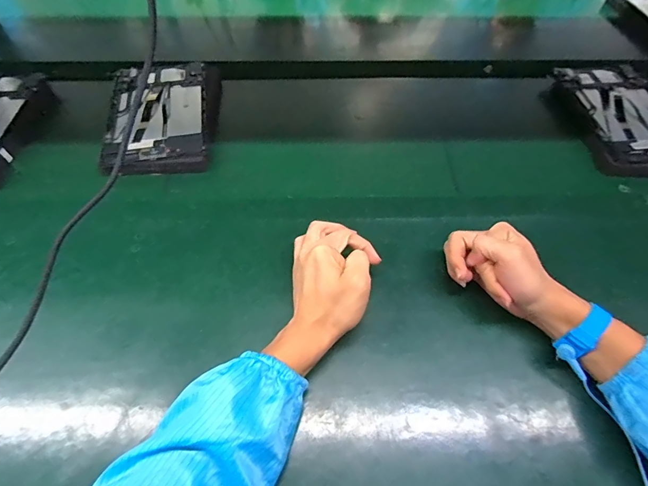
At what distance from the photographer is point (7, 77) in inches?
24.97

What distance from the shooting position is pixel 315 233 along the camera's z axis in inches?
16.61

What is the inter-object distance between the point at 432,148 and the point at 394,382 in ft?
1.24

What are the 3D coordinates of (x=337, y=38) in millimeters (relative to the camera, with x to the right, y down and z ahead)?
(51, -789, 1413)

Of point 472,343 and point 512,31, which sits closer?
point 472,343

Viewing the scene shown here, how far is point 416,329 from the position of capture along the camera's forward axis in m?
0.42

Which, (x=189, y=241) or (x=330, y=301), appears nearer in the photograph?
(x=330, y=301)

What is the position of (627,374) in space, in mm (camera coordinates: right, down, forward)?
(282, 122, 340)

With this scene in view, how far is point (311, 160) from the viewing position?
1.817ft

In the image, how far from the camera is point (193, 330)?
41.3cm

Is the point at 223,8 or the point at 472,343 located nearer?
the point at 472,343

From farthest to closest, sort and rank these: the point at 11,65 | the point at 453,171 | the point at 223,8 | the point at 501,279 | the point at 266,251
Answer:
the point at 223,8 > the point at 11,65 > the point at 453,171 > the point at 266,251 > the point at 501,279

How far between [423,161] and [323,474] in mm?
444

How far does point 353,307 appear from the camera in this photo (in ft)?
1.19

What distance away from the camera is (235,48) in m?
1.12

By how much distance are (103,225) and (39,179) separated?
0.484 ft

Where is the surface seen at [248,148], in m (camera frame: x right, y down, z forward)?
(-0.115, -0.145, 0.558)

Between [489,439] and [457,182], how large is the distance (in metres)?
0.34

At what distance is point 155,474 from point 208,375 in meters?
0.08

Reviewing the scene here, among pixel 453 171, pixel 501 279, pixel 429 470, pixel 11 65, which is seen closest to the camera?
pixel 429 470

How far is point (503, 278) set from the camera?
0.38 meters

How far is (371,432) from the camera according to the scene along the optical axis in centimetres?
36.2

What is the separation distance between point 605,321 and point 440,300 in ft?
0.52
